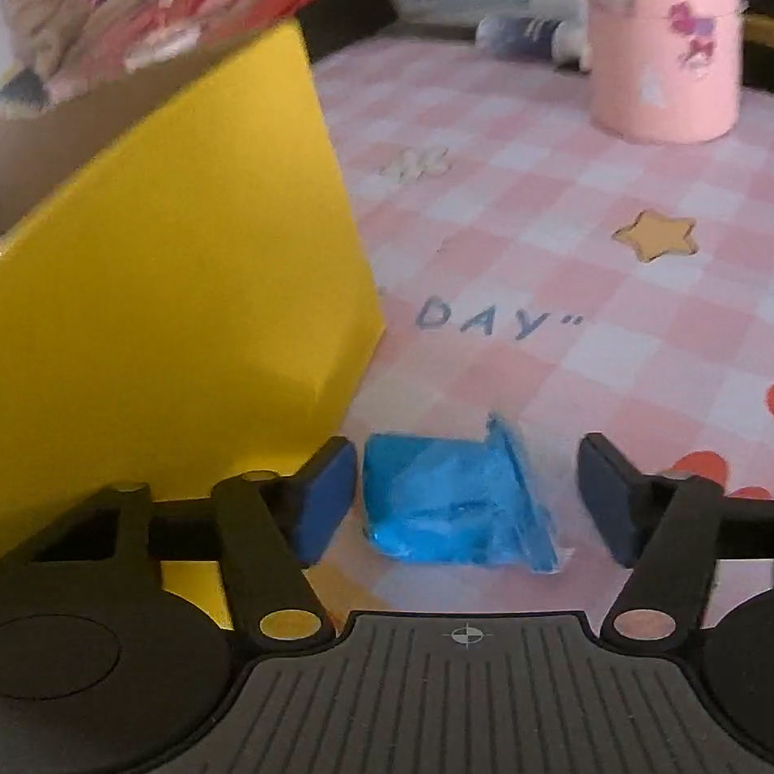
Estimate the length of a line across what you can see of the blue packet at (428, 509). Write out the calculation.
Actual span ≈ 4.3 cm
Endpoints: (366, 520), (533, 491)
Span in pixels = √((533 − 366)² + (520 − 491)²) = 169 px
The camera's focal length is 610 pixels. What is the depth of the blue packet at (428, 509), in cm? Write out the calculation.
Distance = focal length × actual span / span in pixels = 610 × 4.3 / 169 = 15.5 cm
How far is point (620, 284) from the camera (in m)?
0.226
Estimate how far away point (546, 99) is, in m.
0.361
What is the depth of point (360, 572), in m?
0.153
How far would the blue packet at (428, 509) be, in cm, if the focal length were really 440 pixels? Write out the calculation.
Distance = focal length × actual span / span in pixels = 440 × 4.3 / 169 = 11.2 cm
